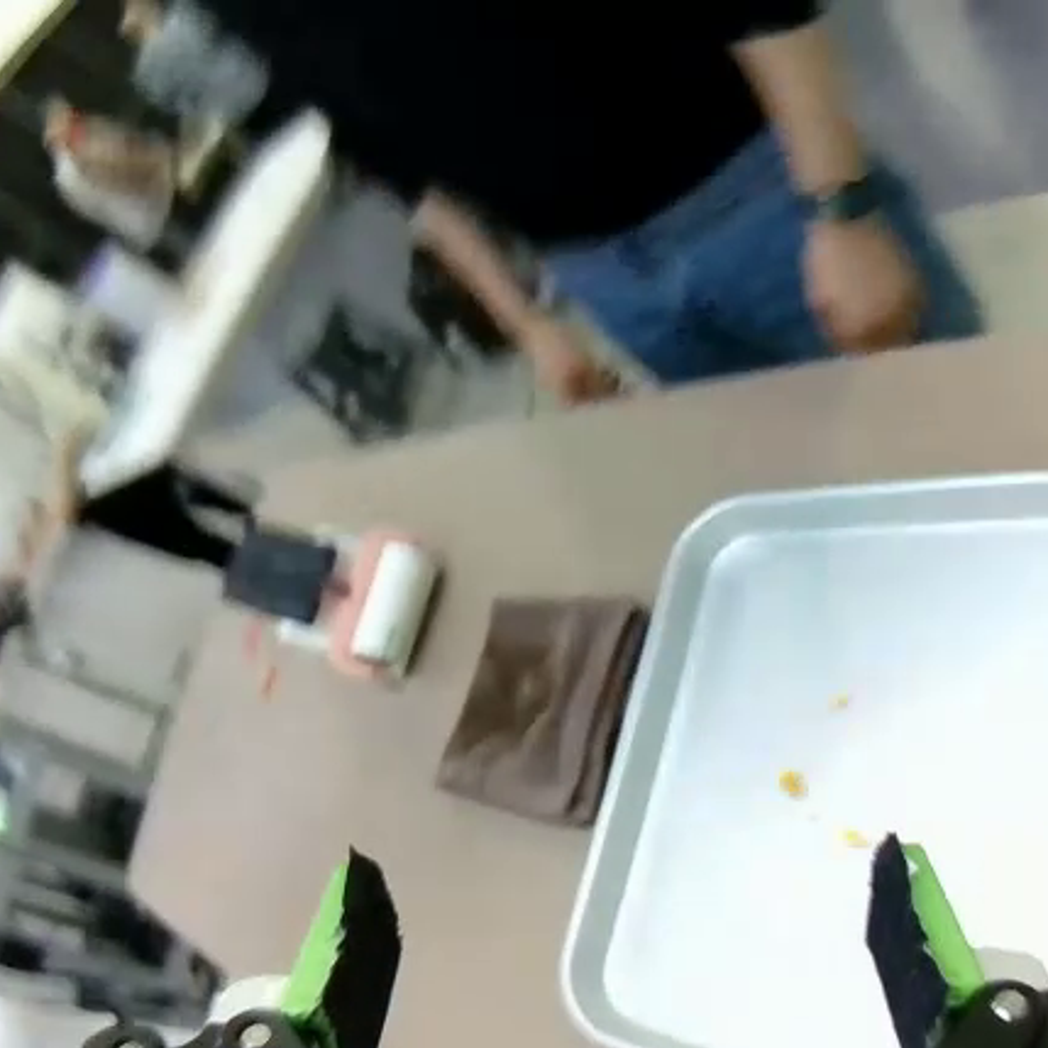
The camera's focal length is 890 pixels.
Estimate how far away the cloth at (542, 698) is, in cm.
64.1
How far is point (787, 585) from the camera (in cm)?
55.2
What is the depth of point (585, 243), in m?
0.765
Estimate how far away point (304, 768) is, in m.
0.819
